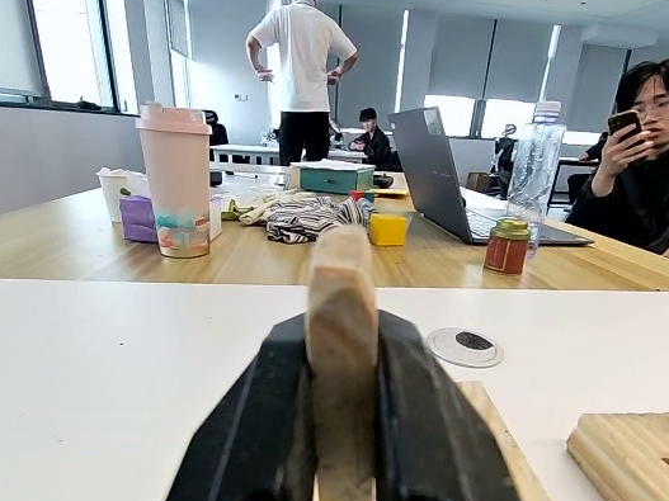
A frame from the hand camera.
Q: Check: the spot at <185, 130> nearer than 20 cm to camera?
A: No.
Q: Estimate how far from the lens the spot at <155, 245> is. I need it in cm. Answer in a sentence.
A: The depth is 44.2 cm.
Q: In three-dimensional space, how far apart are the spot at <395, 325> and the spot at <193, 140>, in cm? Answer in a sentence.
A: It's about 37.4 cm.
